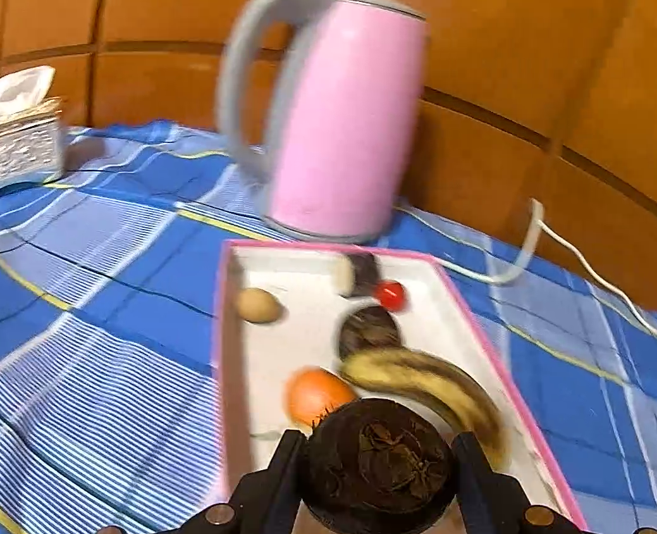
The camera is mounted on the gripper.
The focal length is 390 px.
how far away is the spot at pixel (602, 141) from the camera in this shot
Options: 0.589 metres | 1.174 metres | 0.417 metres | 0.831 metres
0.417 metres
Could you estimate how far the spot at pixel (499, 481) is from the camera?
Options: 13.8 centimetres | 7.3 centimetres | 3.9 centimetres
7.3 centimetres
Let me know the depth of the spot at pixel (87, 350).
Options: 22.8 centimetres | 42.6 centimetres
22.8 centimetres
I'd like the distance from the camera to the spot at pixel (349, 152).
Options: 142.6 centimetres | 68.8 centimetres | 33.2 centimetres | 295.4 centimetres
33.2 centimetres
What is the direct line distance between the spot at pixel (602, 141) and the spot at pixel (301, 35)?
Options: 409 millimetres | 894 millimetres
409 millimetres
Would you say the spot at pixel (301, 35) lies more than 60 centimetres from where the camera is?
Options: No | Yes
No
